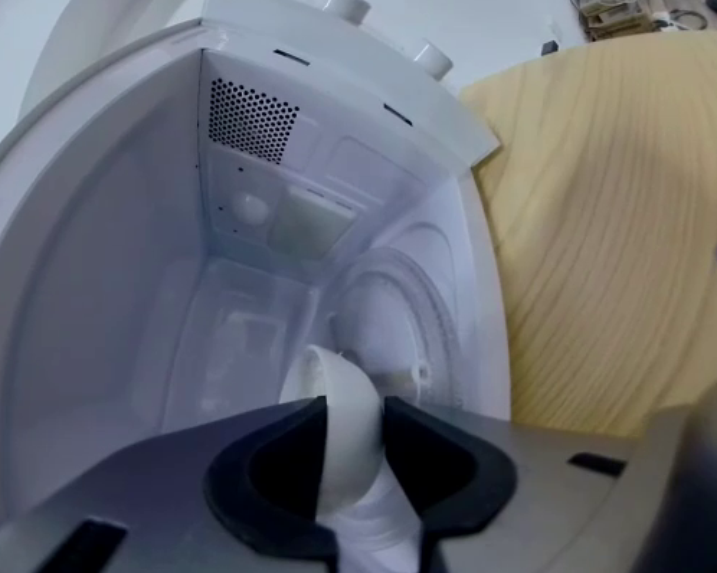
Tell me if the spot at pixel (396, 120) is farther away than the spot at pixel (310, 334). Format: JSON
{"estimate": false}
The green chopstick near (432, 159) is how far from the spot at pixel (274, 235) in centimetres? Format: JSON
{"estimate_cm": null}
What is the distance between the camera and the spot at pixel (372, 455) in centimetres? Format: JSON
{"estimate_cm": 8.9}
